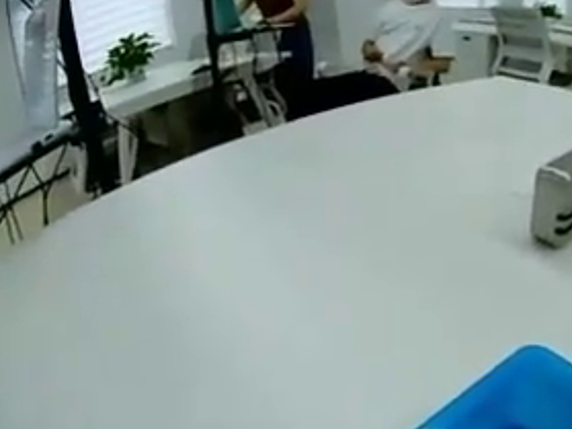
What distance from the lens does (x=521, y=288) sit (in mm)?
264

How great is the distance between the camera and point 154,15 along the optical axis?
11.929 ft

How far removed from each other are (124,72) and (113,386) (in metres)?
2.827

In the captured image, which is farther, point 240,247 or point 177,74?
point 177,74

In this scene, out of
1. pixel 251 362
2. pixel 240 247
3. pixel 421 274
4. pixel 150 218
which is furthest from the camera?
pixel 150 218

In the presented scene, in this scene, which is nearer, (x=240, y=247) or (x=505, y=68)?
(x=240, y=247)

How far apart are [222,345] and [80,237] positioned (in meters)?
0.324

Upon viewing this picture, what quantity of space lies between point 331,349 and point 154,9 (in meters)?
4.136

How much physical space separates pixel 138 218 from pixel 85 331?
201mm

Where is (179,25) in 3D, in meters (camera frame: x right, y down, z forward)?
(-1.082, -1.775, 3.742)

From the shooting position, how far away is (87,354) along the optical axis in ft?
0.991

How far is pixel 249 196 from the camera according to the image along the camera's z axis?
49.0 centimetres

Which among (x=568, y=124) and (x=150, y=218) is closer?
(x=150, y=218)

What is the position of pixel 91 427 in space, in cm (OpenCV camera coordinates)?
(-13.4, 12.5, 23.5)

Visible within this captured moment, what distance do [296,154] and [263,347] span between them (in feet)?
1.173

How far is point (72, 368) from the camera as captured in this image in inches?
11.45

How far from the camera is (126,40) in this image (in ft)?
8.706

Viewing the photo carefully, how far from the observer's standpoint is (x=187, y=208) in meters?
0.498

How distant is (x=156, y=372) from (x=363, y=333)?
14.1 centimetres

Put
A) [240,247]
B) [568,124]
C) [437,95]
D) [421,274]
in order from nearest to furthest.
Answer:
[421,274]
[240,247]
[568,124]
[437,95]

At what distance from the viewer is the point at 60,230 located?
0.550 m

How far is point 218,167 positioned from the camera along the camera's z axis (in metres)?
0.606

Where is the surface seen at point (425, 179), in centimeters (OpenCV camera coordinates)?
(14.7, -4.0, 44.7)
